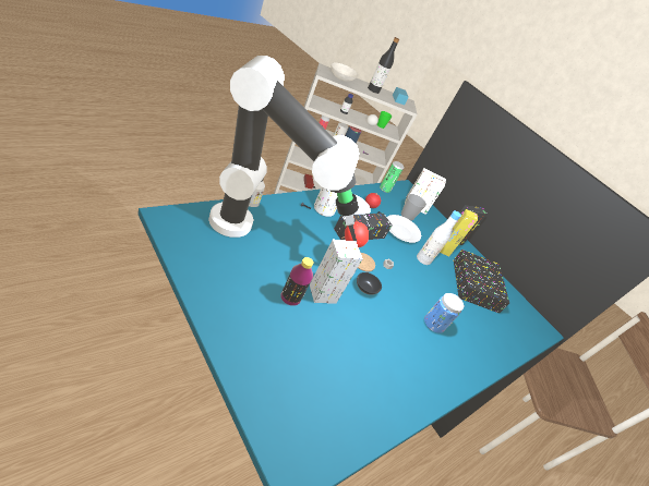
> Straight-line distance, the box seen at <459, 231> to the bowl seen at <369, 283> (m)? Tell me briefly.
Roughly 0.45 meters in a straight line.
> From where this photo was taken, how far away is the surface at <64, 178> (m)? Answer in a sentence.
The camera is 2.48 meters from the surface at <64, 178>.
> Find the depth of the bowl seen at <369, 283>. I need it in m. Tell me briefly.
1.41 meters or so.
> Say how far the bottle seen at <298, 282> is from the jar seen at <444, 313>. I need it in m. Tell me briefly.
Close to 0.47 meters.
> what is distance of the surface at <332, 279> to the camera
I need it in m. Tell me briefly.
1.21 meters from the camera.
> How far back from the lens is the jar seen at <444, 313> (m)? Tell me briefly.
Estimated at 1.30 meters.
